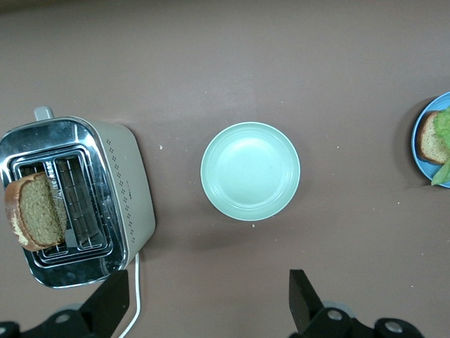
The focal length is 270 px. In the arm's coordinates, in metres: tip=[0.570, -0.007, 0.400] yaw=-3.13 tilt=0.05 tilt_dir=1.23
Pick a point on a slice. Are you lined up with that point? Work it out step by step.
Slice: pixel (38, 224)
Where the gripper would land: (225, 176)
Gap right in the image ≈ -0.250 m
Gap up in the image ≈ -0.030 m
Image right, in the arm's axes = (cos(yaw), sin(yaw)) = (cos(-3.13), sin(-3.13)) = (-1.000, -0.012)
Image up, in the arm's axes = (-sin(yaw), cos(yaw)) = (0.012, -1.000)
Move = gap right × image right + gap up × image up = -0.250 × (-1.000, -0.012) + (-0.030) × (0.012, -1.000) = (0.250, 0.033) m
New position = tip + move = (0.570, -0.007) + (0.250, 0.033) = (0.820, 0.026) m
Distance to move = √(0.250² + 0.033²) = 0.252 m
Lined up (within 0.02 m)? 0.252 ≥ 0.02, so no
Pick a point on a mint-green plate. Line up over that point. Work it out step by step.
Mint-green plate: pixel (250, 162)
Where the gripper would land: (225, 176)
Gap right in the image ≈ 0.052 m
Gap up in the image ≈ 0.029 m
Image right, in the arm's axes = (cos(yaw), sin(yaw)) = (cos(-3.13), sin(-3.13)) = (-1.000, -0.012)
Image up, in the arm's axes = (-sin(yaw), cos(yaw)) = (0.012, -1.000)
Move = gap right × image right + gap up × image up = 0.052 × (-1.000, -0.012) + 0.029 × (0.012, -1.000) = (-0.052, -0.030) m
New position = tip + move = (0.570, -0.007) + (-0.052, -0.030) = (0.518, -0.037) m
Distance to move = √((-0.052)² + (-0.030)²) = 0.060 m
Lined up before the move (within 0.02 m)? 0.060 ≥ 0.02, so no
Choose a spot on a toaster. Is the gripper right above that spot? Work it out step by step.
Toaster: pixel (89, 160)
Where the gripper would land: (225, 176)
Gap right in the image ≈ -0.185 m
Gap up in the image ≈ 0.054 m
Image right, in the arm's axes = (cos(yaw), sin(yaw)) = (cos(-3.13), sin(-3.13)) = (-1.000, -0.012)
Image up, in the arm's axes = (-sin(yaw), cos(yaw)) = (0.012, -1.000)
Move = gap right × image right + gap up × image up = -0.185 × (-1.000, -0.012) + 0.054 × (0.012, -1.000) = (0.186, -0.052) m
New position = tip + move = (0.570, -0.007) + (0.186, -0.052) = (0.756, -0.059) m
Distance to move = √(0.186² + (-0.052)²) = 0.193 m
Lined up (within 0.02 m)? 0.193 ≥ 0.02, so no
